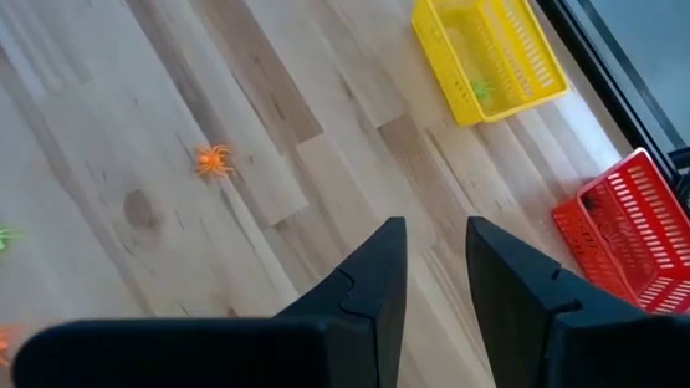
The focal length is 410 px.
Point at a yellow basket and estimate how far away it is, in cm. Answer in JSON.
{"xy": [494, 64], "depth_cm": 44.4}
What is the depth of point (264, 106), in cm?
34.7
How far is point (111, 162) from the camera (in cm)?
29.6
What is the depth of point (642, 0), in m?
2.028
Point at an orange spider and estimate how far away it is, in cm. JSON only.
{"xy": [213, 166], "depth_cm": 31.8}
